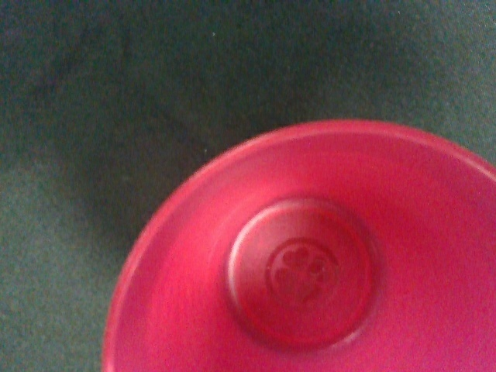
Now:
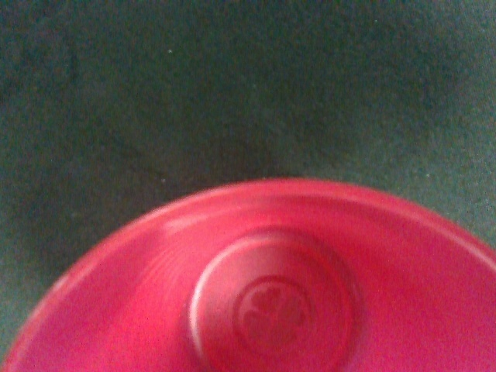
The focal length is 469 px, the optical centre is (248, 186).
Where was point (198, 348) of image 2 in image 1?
[236, 302]
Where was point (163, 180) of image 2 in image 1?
[205, 151]
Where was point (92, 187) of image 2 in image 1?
[142, 154]
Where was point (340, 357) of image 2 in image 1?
[360, 309]
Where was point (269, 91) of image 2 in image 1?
[302, 72]
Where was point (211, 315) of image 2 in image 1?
[247, 273]
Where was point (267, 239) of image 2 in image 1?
[295, 205]
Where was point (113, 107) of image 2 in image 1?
[162, 83]
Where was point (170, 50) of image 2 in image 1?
[213, 33]
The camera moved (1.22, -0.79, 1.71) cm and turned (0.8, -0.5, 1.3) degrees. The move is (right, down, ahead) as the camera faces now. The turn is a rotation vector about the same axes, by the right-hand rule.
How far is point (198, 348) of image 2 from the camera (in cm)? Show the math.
In image 1: (236, 302)
Lens distortion: small
Corrected for the turn = (236, 302) rotated by (-0.8, 0.5, -1.3) degrees = (243, 309)
Shift in x = 243 − 198 = 45 px
Pixels from centre = 243 − 248 = -5 px
Depth = (focal length × move right − pixels from centre × move ahead) ÷ shift = (469 × 1.22 − (-5) × 1.71) ÷ 45 = (572.18 − (-8.55)) ÷ 45 = 580.73 ÷ 45 = 12.9 cm
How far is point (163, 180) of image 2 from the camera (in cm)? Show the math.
In image 1: (205, 151)
Lens distortion: small
Corrected for the turn = (205, 151) rotated by (-0.8, 0.5, -1.3) degrees = (208, 159)
Shift in x = 208 − 163 = 45 px
Pixels from centre = 208 − 248 = -40 px
Depth = (focal length × move right − pixels from centre × move ahead) ÷ shift = (469 × 1.22 − (-40) × 1.71) ÷ 45 = (572.18 − (-68.4)) ÷ 45 = 640.58 ÷ 45 = 14.2 cm
